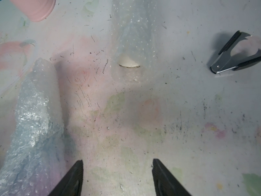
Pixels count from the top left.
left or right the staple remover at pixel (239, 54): right
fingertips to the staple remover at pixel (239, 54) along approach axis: 12.3 cm
